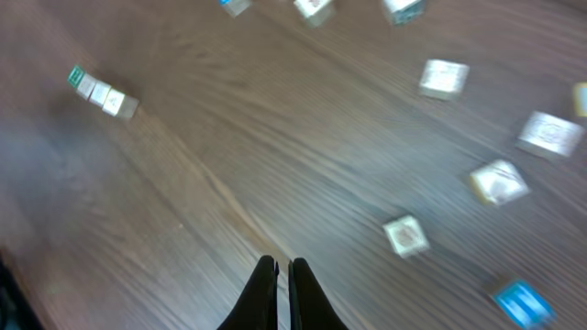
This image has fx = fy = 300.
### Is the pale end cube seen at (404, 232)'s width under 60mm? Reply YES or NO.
YES.

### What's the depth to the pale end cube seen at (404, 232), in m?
Around 0.285m.

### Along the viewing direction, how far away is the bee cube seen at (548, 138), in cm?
I'd say 25.7cm.

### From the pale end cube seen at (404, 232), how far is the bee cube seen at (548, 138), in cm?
roughly 14.8cm

